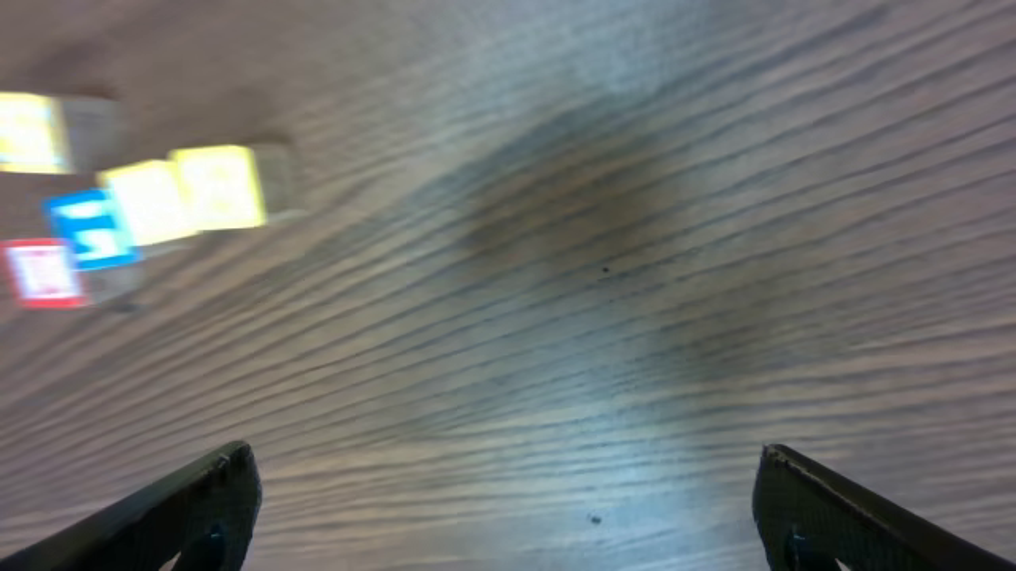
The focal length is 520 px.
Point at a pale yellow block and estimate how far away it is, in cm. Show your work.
Location: (143, 184)
Endpoints: (133, 164), (161, 242)
Apparent size = sqrt((161 - 133)^2 + (242 - 164)^2) = 83 px
Actual size ≈ 3.0 cm
Distance = focal length * actual size / apparent size = 520 * 3.0 / 83 = 18.8 cm
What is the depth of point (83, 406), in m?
0.272
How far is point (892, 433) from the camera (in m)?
0.207
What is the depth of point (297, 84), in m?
0.204
